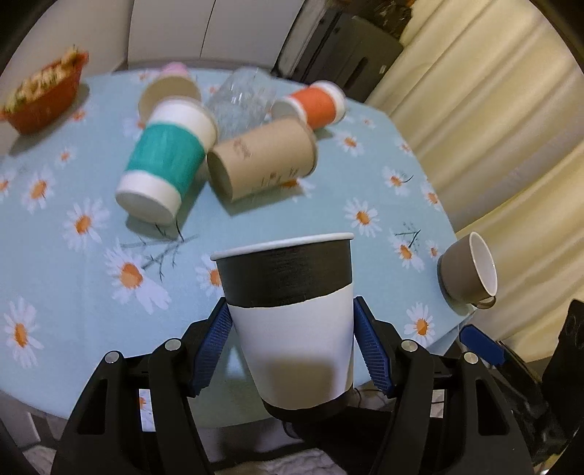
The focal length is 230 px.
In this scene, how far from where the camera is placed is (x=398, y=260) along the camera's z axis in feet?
0.860

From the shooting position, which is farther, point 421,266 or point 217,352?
point 421,266

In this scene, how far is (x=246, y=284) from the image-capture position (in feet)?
0.285

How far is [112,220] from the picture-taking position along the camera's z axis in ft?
0.507

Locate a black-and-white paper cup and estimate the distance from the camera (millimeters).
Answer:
(292,322), 84 millimeters

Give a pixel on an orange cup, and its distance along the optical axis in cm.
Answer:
(314,104), 25.0 cm

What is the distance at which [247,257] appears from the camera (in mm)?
84

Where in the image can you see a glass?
(241,99)

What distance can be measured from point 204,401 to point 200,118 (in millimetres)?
223

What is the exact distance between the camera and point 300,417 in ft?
0.289

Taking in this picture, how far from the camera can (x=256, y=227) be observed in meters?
0.208

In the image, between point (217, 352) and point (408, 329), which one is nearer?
point (217, 352)

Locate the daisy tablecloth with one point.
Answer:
(73, 256)

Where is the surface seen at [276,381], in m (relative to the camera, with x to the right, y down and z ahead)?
(-0.008, 0.062, 0.089)

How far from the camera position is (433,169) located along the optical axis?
80.9 cm

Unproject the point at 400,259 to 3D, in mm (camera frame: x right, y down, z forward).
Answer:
(135, 19, 263)

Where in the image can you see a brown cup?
(263, 157)

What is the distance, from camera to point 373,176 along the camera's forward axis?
1.043ft

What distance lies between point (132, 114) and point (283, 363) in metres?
0.328

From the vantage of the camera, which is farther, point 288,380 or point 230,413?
point 230,413

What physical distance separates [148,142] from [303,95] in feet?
0.669

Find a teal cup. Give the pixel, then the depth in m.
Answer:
(164, 168), 0.136 m

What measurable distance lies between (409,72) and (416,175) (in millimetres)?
848
